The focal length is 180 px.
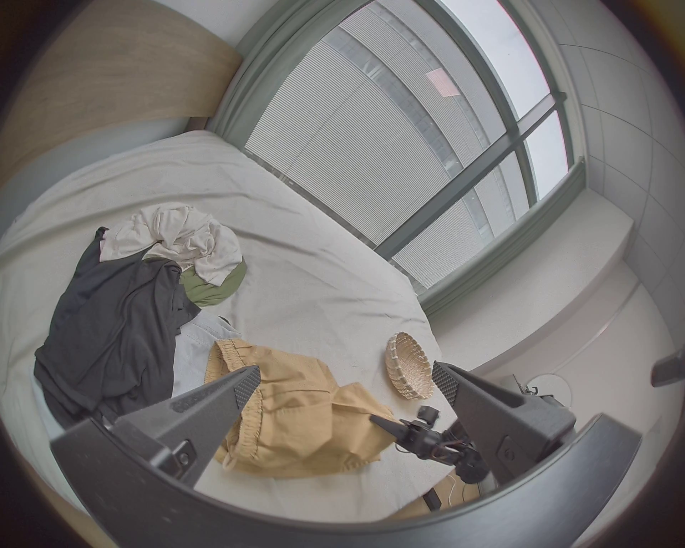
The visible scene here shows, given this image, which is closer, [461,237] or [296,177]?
[296,177]

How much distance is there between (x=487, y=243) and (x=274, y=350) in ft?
6.952

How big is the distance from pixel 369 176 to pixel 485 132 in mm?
1059

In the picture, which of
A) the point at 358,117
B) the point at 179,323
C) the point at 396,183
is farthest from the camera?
the point at 396,183

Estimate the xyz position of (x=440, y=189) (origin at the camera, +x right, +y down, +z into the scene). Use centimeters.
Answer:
(80.9, -70.3, 134.4)

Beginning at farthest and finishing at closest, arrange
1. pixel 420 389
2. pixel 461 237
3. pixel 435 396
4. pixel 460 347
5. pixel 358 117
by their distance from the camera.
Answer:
1. pixel 460 347
2. pixel 461 237
3. pixel 358 117
4. pixel 435 396
5. pixel 420 389

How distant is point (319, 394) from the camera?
0.259 metres

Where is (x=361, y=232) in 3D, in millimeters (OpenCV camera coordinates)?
(154, -351, 1527)

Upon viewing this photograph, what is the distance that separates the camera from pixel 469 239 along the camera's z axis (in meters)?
1.562

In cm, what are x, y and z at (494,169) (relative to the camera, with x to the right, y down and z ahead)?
(125.7, -87.3, 113.6)

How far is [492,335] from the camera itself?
1512mm

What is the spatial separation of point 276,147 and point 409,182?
0.974 meters

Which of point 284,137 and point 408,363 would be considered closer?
point 408,363

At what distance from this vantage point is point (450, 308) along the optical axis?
195.7 centimetres

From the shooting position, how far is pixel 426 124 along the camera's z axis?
3.267 feet

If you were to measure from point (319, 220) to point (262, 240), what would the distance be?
0.536 metres

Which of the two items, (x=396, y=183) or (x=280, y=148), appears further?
(x=396, y=183)

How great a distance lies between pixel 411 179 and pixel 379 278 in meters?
0.811

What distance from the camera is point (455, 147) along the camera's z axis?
110.7cm

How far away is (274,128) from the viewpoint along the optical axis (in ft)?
3.002

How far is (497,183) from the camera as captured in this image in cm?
122.0

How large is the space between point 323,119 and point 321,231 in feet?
2.387

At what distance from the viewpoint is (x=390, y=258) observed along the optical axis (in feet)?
5.185
